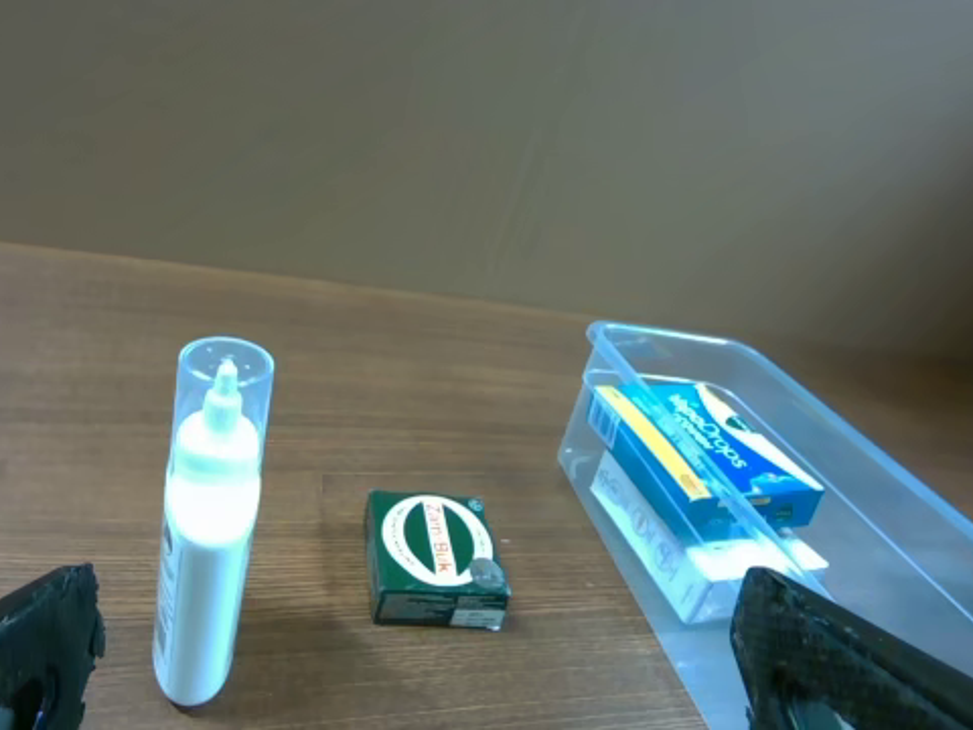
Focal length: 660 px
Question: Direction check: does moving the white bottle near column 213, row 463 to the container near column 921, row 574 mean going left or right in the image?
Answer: Right.

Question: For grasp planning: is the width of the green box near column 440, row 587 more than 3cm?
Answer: Yes.

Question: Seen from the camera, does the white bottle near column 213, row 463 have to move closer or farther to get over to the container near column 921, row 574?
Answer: Farther.

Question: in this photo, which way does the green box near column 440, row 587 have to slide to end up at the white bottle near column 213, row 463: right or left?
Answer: Left.

